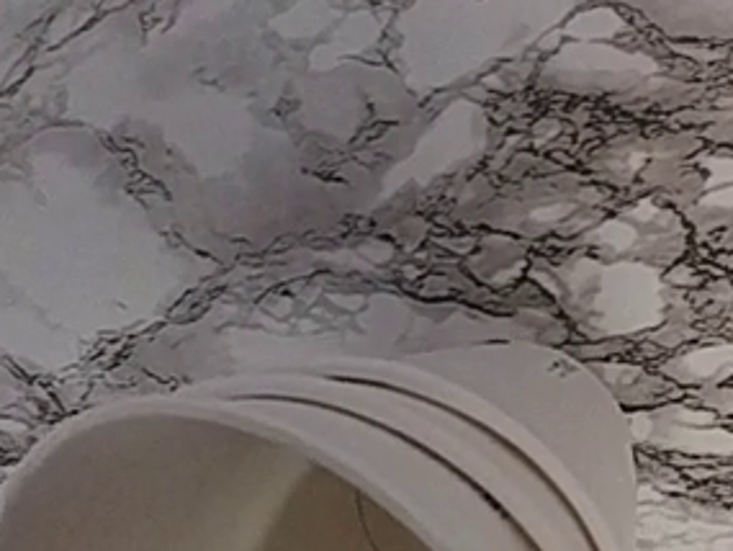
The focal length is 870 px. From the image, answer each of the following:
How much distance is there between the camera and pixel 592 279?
9.63 inches

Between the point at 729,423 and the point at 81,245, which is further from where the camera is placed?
the point at 81,245

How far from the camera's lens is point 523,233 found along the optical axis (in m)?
0.25

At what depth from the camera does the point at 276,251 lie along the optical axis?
0.29 meters

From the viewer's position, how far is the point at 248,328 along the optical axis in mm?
294

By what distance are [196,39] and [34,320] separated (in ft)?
0.43

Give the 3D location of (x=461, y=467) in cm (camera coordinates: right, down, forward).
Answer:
(1.2, 2.4, 10.8)

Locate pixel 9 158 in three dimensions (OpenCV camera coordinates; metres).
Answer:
(-0.152, -0.047, 0.346)

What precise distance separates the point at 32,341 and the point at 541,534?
0.28 m

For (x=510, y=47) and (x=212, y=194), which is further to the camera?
(x=212, y=194)

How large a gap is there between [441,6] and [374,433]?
19.0 cm

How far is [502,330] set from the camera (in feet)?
0.84

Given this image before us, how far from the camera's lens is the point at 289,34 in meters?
0.29

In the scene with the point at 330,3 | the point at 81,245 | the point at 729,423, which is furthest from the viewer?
the point at 81,245

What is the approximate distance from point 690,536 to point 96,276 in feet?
0.75

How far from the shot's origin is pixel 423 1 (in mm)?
267

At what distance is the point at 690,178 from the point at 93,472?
183 mm

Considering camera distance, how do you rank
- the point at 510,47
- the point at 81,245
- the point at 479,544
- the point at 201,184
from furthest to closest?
the point at 81,245
the point at 201,184
the point at 510,47
the point at 479,544

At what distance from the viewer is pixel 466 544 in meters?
0.09

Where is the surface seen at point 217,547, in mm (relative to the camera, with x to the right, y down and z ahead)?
(-28, 48, 149)

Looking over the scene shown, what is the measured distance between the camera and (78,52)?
33.0cm

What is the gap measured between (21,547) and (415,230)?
176 millimetres

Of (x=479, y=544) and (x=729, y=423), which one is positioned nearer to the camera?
(x=479, y=544)
